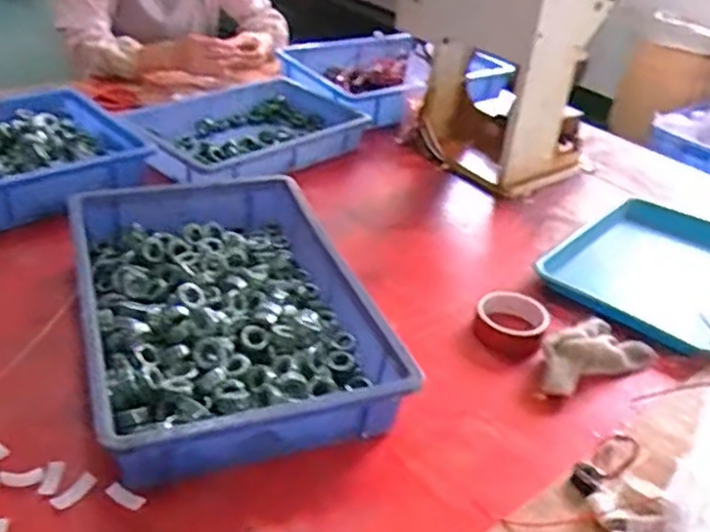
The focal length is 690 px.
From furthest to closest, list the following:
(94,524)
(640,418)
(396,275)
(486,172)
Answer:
(486,172) → (396,275) → (640,418) → (94,524)

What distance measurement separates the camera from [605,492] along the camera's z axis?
61.4 centimetres

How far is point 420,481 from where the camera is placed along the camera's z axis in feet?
2.06

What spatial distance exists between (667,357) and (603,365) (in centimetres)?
10.2

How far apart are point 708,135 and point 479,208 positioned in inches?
65.11

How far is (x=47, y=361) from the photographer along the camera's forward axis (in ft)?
2.43

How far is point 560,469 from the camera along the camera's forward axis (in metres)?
0.66

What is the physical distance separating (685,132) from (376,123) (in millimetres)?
1695

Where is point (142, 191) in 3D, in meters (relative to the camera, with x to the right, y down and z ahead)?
(-0.267, -0.094, 0.871)

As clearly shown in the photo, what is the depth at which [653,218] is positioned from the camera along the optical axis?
1112mm

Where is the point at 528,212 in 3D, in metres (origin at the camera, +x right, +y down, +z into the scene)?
(0.272, -0.084, 1.089)

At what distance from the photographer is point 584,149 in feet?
4.30

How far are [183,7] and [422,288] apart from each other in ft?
3.19

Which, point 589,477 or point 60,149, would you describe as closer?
point 589,477

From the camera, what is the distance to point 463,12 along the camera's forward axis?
1.10m

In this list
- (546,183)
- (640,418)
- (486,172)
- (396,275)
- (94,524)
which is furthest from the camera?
(486,172)

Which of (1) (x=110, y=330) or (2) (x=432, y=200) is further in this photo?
(2) (x=432, y=200)

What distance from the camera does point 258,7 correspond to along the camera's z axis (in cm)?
170.0

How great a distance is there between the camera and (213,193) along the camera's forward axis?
3.053 feet

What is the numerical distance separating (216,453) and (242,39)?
3.272 ft

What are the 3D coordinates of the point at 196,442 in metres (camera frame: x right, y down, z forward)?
(-0.131, 0.146, 0.574)

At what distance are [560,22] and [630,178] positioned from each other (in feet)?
1.13
